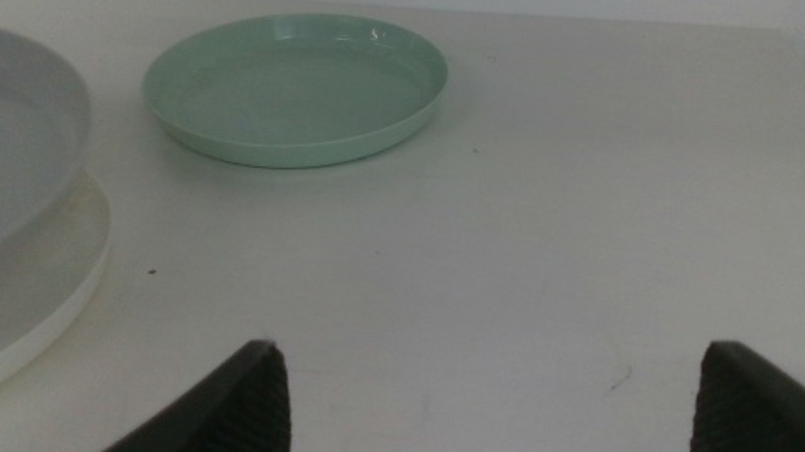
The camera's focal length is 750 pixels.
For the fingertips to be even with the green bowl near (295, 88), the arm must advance 0.378 m.
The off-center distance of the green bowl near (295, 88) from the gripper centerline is 0.113 m to the left.
